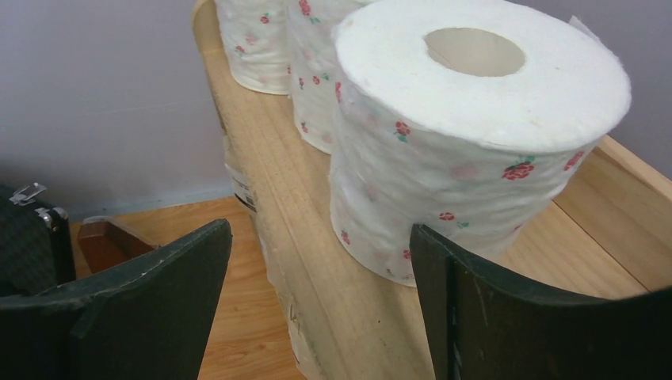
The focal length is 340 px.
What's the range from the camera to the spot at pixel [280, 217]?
218 millimeters

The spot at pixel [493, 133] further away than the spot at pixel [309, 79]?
no

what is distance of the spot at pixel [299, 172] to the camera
243 millimeters

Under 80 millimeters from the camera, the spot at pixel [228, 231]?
no

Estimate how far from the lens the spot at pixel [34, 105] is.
545 millimeters

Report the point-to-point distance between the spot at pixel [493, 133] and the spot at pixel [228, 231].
110 millimeters

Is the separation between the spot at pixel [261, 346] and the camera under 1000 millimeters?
yes

